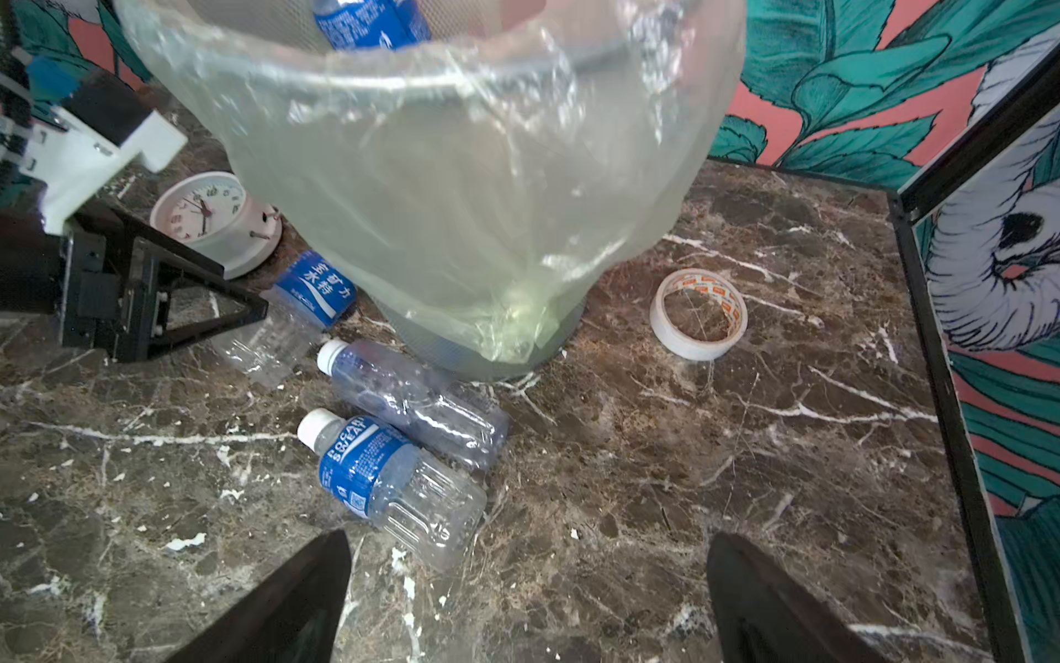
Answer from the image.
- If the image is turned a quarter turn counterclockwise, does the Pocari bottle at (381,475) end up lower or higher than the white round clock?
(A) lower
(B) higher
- B
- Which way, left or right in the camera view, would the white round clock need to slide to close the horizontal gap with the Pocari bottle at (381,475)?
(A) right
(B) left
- A
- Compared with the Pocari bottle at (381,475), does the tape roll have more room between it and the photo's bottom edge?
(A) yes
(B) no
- A
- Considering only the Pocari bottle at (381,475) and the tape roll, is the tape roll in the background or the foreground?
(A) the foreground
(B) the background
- B
